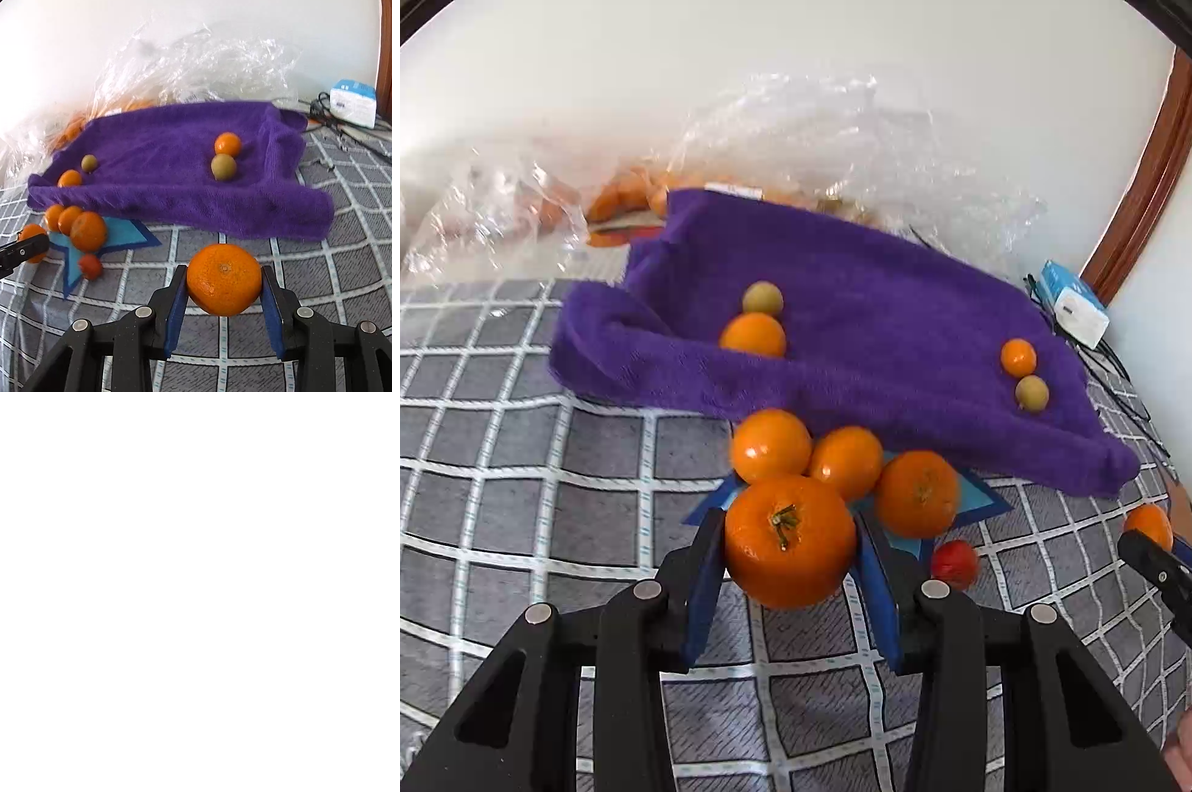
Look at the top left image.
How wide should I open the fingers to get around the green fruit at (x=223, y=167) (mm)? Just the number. 27
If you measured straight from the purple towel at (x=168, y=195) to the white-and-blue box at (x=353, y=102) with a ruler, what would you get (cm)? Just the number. 34.5
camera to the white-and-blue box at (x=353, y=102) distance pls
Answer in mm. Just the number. 288
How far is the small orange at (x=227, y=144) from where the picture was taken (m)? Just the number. 0.232
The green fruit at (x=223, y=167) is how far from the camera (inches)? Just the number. 8.4
